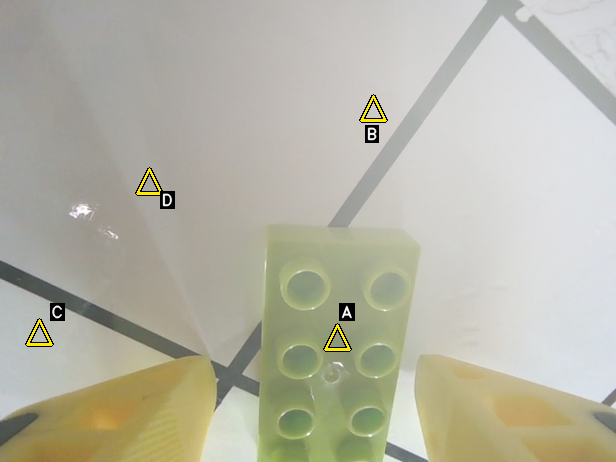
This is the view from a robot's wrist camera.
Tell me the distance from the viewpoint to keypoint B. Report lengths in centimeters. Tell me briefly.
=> The depth is 8 cm.
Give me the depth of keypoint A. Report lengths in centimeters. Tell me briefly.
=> It's about 8 cm away.
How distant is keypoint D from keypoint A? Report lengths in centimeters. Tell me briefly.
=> My estimate is 5 cm.
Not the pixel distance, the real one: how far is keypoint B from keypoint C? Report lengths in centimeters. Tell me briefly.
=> About 9 cm.
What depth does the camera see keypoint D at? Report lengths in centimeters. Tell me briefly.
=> Depth: 8 cm.
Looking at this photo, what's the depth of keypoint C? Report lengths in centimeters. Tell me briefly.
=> Depth: 8 cm.
